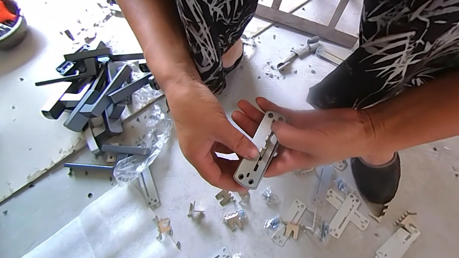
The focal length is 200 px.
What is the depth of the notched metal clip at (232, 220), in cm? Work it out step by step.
Endpoints: (228, 214), (233, 230)
Physical span ≈ 3.5 cm
Apparent span = sqrt((233 - 228)^2 + (230 - 214)^2) = 17 px
Distance = focal length * physical span / apparent span = 200 * 3.5 / 17 = 41.2 cm
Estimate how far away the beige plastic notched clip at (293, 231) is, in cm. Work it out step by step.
Endpoints: (297, 225), (294, 239)
Physical span ≈ 3.0 cm
Apparent span = sqrt((297 - 294)^2 + (239 - 225)^2) = 14 px
Distance = focal length * physical span / apparent span = 200 * 3.0 / 14 = 42.9 cm
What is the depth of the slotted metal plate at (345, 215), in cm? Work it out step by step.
Endpoints: (355, 195), (331, 235)
Physical span ≈ 9.5 cm
Apparent span = sqrt((355 - 331)^2 + (235 - 195)^2) = 47 px
Distance = focal length * physical span / apparent span = 200 * 9.5 / 47 = 40.4 cm
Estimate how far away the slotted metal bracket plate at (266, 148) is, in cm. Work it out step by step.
Endpoints: (280, 114), (243, 187)
Physical span ≈ 9.8 cm
Apparent span = sqrt((280 - 243)^2 + (187 - 114)^2) = 82 px
Distance = focal length * physical span / apparent span = 200 * 9.8 / 82 = 23.9 cm
